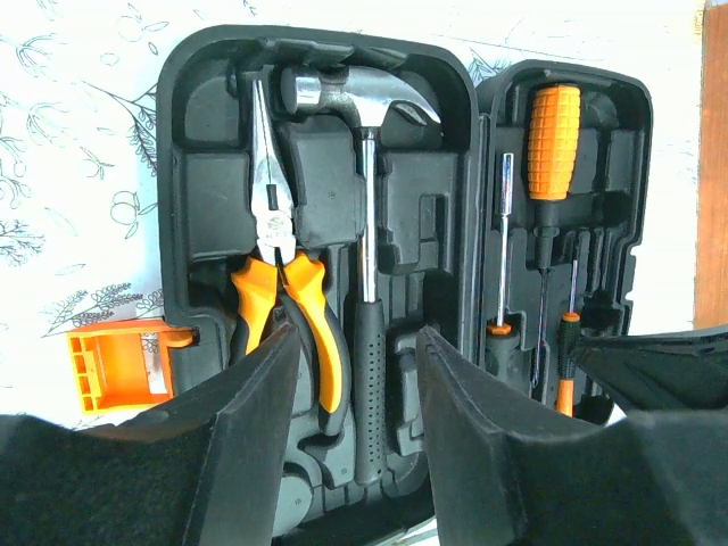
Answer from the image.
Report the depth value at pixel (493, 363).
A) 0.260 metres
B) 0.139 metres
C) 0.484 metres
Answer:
A
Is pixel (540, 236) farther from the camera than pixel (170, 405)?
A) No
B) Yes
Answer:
B
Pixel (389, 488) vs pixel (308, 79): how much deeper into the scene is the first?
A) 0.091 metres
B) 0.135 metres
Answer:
A
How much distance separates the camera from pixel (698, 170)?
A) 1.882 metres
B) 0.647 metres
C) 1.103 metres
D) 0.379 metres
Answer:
D
